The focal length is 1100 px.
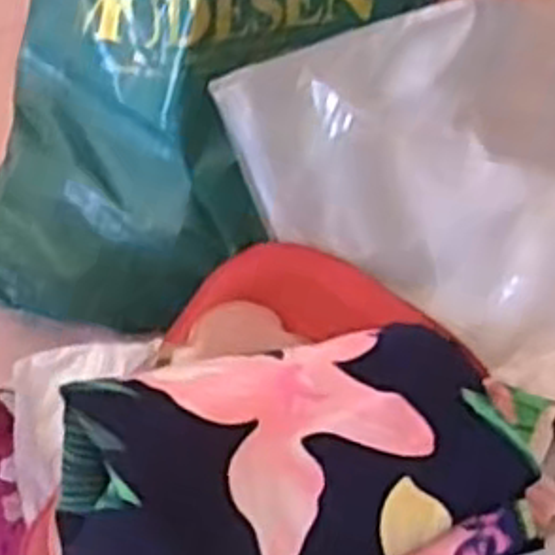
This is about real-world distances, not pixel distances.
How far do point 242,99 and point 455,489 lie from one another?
201 mm

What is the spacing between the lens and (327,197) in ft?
1.769

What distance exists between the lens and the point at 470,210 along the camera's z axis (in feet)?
1.783

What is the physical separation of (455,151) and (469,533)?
0.182 meters

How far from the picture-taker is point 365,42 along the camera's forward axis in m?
0.521

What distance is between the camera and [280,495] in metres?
0.462

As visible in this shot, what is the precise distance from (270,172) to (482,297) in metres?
0.122

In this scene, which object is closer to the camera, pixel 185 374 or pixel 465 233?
pixel 185 374

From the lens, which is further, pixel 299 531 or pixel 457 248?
pixel 457 248

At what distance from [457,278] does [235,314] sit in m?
0.113

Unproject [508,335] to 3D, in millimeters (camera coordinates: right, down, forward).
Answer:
(114, 29, 550)

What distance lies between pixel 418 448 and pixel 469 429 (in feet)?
0.082

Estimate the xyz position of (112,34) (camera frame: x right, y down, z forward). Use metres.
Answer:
(-0.079, -0.116, 0.527)

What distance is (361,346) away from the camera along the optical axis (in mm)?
514

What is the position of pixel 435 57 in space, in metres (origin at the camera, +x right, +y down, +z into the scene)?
(0.075, -0.105, 0.536)

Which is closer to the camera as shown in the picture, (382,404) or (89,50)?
(382,404)

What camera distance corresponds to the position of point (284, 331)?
0.535m

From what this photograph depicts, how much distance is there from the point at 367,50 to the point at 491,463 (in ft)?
0.649

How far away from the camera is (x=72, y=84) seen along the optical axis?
22.48 inches

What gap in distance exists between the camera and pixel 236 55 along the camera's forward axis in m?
0.527

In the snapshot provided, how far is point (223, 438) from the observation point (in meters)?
0.466
